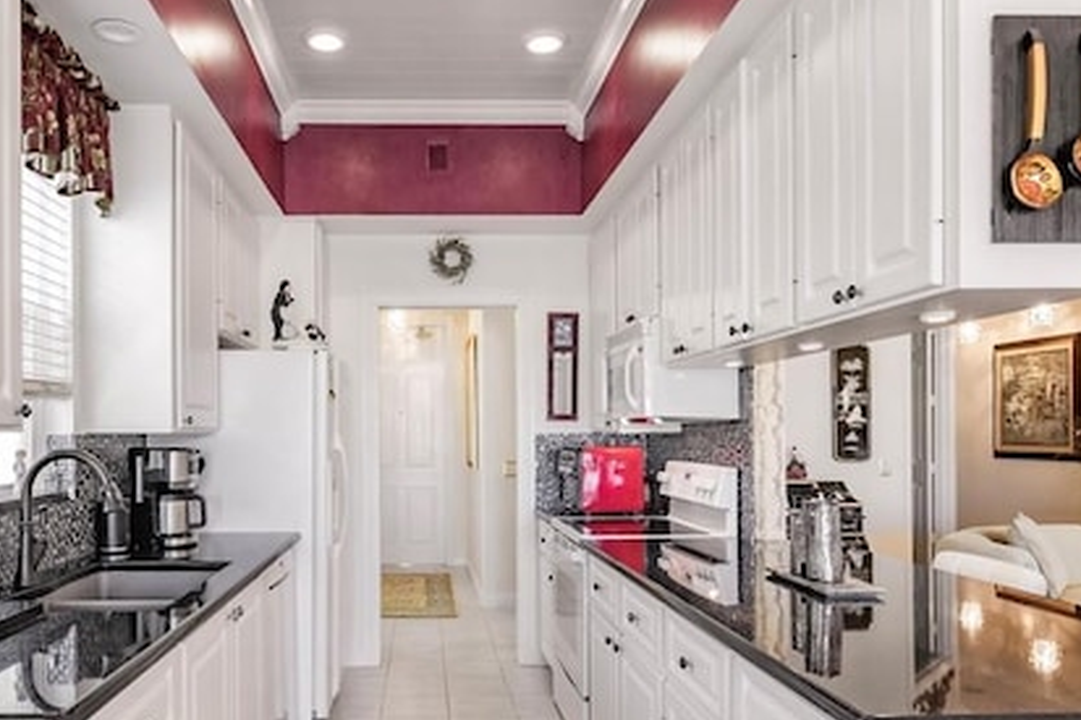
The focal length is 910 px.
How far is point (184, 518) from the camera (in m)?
3.281
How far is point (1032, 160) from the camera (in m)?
1.636
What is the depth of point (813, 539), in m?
2.297
